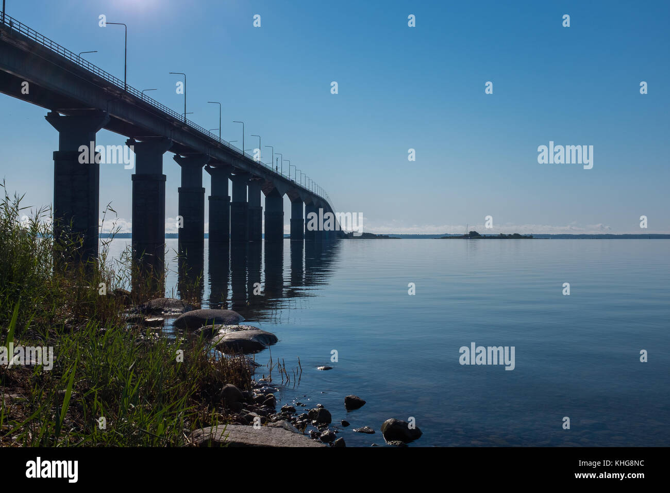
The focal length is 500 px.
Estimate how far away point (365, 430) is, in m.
6.652
